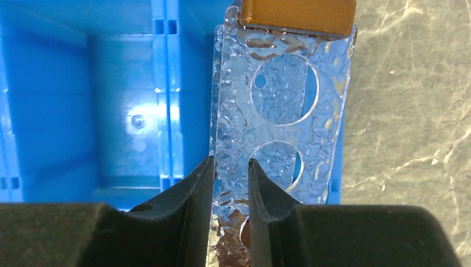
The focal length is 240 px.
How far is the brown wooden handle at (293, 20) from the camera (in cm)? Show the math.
Real span ~ 6.6 cm
Endpoints: (237, 20), (353, 20)
Apparent span = 353 - 237 = 116 px
Distance = focal length * real span / apparent span = 240 * 6.6 / 116 = 13.7 cm
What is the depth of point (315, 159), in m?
0.151
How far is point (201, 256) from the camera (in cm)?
9.7
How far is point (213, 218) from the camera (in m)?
0.146
